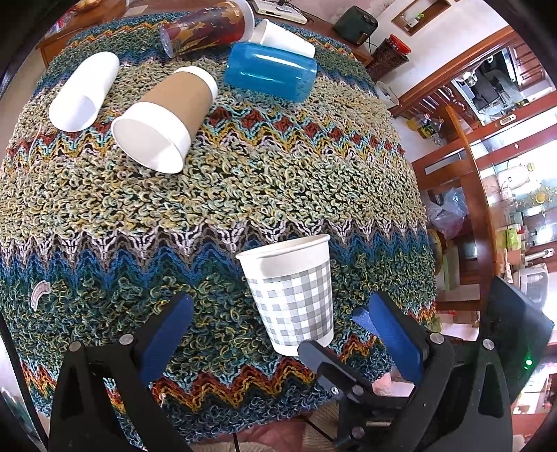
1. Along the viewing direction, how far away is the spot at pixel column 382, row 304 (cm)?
That's 9.2 centimetres.
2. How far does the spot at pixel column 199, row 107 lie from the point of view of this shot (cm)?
Depth: 14.1 centimetres.
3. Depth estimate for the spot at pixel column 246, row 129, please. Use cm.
Around 21.0 centimetres.
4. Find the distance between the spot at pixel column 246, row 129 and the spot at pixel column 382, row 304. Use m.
Just about 0.206 metres.
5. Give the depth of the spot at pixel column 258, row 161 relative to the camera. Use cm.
The camera is 20.8 centimetres from the spot at pixel column 258, row 161.
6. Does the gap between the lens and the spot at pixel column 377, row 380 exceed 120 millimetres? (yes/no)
Yes
